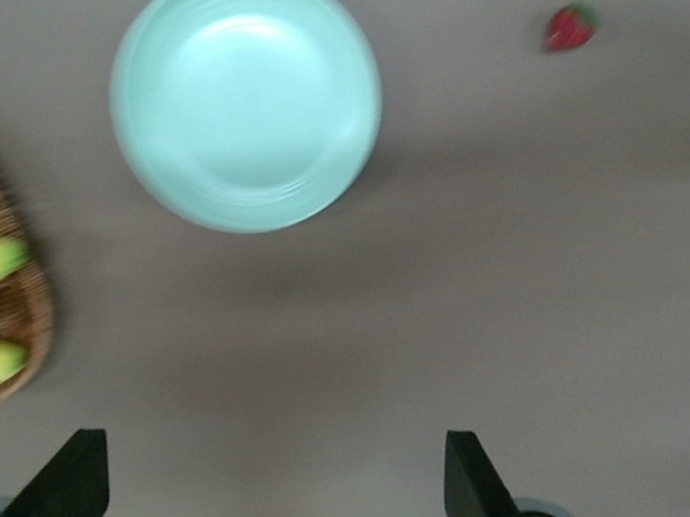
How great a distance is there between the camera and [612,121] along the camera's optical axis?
47.1 cm

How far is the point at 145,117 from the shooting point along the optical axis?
1.419ft

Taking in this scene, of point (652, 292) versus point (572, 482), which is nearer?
point (652, 292)

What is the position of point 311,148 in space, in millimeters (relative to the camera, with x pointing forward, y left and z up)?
(458, 27, 90)

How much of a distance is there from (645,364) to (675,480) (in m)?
0.14

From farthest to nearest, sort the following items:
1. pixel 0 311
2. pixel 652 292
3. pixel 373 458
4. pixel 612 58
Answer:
pixel 373 458, pixel 652 292, pixel 0 311, pixel 612 58

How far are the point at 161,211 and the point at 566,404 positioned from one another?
0.42m

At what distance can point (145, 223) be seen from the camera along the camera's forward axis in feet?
1.58

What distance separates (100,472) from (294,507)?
0.49 meters

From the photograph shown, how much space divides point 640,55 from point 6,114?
20.13 inches

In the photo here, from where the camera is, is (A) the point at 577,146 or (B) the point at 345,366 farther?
(B) the point at 345,366

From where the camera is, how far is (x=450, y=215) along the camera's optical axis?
0.49 m

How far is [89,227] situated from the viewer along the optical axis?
480 millimetres

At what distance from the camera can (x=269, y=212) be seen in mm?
464

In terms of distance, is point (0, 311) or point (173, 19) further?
point (0, 311)

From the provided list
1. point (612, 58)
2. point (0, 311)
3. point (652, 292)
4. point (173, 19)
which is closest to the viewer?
point (173, 19)

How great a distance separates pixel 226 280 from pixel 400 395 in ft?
0.65

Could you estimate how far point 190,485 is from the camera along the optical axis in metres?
0.58

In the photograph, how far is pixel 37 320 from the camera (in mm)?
479

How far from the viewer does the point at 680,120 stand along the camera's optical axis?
474 millimetres

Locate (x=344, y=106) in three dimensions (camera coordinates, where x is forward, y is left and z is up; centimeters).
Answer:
(44.6, 0.1, 12.0)

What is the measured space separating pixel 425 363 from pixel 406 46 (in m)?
0.28

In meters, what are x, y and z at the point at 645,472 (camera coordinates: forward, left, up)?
(0.598, -0.300, -0.214)
